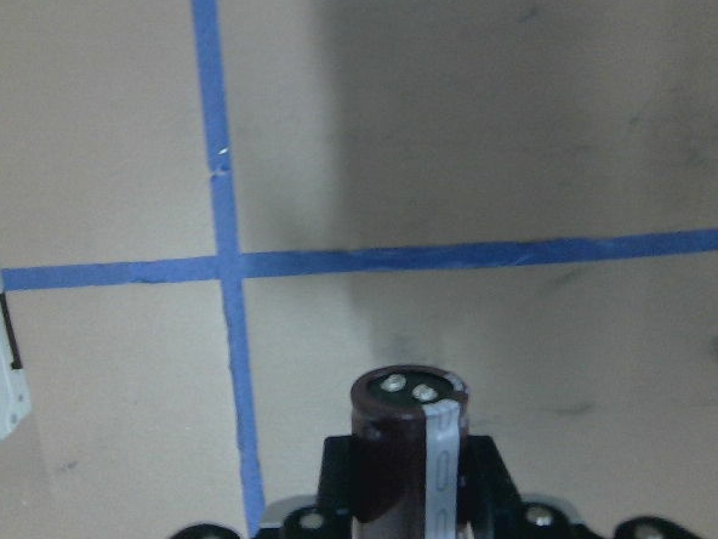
[request] What's the depth of pixel (278,80) in this frame? Answer in a sentence.
[reply] Along the camera's viewing axis, pixel (278,80) is 9 in out.
[request] Give me the depth of pixel (205,50). Answer in a sentence.
[reply] Measured from the camera, pixel (205,50) is 9 in away.
[request] Tell me how far into the scene pixel (687,270) sits, measured from the camera. Answer in a sentence.
[reply] Along the camera's viewing axis, pixel (687,270) is 10 in out.
